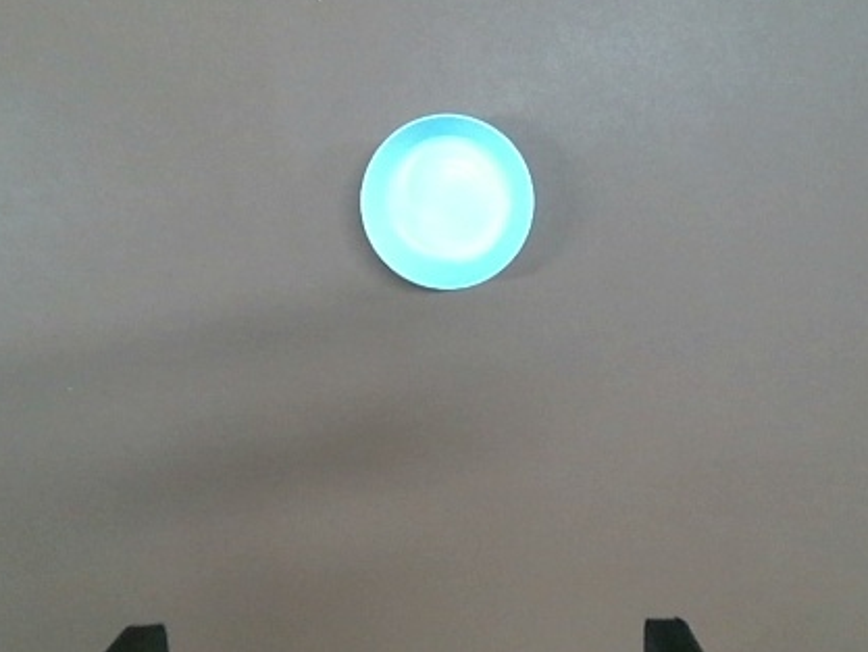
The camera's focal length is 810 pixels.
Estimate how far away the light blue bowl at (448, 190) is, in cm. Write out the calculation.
Real size: about 12.1 cm
Edge pixels: (447, 115), (447, 288)
Size in the image = 288 - 115 = 173 px
Depth = focal length * real size / size in the image = 810 * 12.1 / 173 = 56.7 cm
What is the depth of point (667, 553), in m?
0.650
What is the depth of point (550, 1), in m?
0.566
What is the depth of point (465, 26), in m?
0.572
